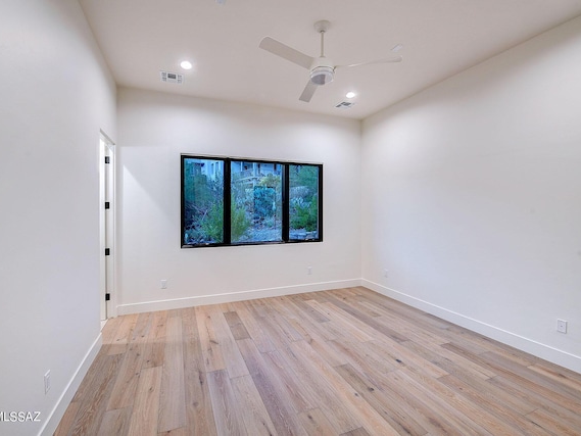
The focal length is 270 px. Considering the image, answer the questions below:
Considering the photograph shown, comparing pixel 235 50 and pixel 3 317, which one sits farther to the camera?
pixel 235 50

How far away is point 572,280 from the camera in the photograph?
2.49 metres

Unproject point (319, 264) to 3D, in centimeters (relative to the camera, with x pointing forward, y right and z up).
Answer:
(474, 49, -82)

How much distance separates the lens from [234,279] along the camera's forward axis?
162 inches

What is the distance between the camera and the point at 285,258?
448cm

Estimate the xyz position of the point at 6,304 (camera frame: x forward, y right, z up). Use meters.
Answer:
(1.23, -1.35, -0.41)

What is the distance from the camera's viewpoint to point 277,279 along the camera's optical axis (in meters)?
4.42

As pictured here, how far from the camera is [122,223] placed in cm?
352

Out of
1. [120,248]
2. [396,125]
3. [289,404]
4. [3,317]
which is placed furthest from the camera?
[396,125]

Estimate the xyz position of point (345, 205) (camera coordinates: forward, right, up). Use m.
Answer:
(4.93, 0.99, 0.22)

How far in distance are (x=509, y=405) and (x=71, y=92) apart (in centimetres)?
400

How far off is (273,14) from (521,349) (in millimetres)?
3961

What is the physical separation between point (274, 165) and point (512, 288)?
339 cm

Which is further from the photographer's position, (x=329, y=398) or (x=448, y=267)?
(x=448, y=267)

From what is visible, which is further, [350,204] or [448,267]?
[350,204]

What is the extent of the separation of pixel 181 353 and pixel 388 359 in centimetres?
200

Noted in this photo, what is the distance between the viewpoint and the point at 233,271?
411 centimetres

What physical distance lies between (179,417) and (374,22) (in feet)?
11.4

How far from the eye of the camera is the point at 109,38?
100.0 inches

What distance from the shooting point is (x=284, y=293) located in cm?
445

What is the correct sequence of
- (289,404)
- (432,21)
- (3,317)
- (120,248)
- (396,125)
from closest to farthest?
1. (3,317)
2. (289,404)
3. (432,21)
4. (120,248)
5. (396,125)

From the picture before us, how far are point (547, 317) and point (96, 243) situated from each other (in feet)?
14.3

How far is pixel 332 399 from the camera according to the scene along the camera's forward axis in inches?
79.7
